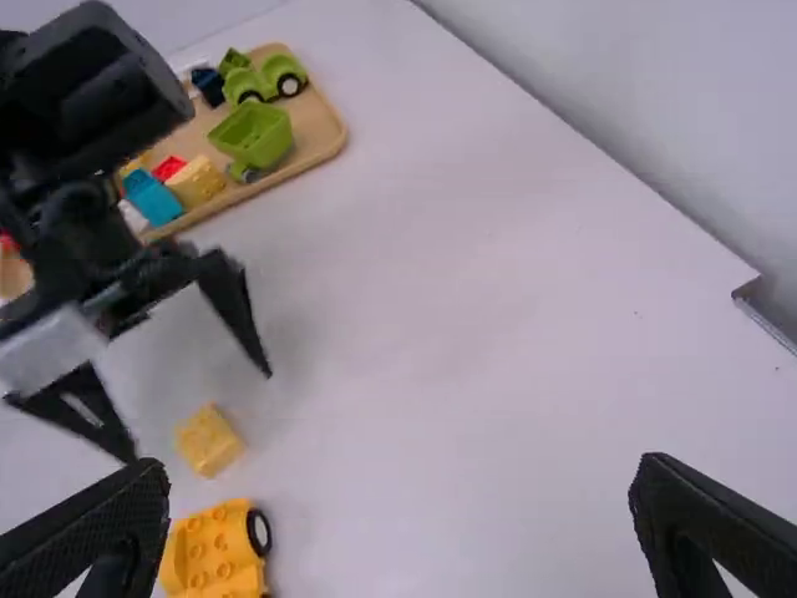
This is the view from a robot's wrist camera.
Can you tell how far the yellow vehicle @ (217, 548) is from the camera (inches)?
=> The camera is 11.1 inches from the yellow vehicle @ (217, 548).
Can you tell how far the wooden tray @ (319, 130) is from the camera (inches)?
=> The camera is 20.7 inches from the wooden tray @ (319, 130).
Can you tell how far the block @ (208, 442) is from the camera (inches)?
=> The camera is 12.8 inches from the block @ (208, 442).
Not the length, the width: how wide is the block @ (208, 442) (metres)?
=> Somewhere near 0.034 metres.
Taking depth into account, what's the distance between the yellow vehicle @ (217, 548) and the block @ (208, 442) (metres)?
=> Best guess: 0.070 metres.
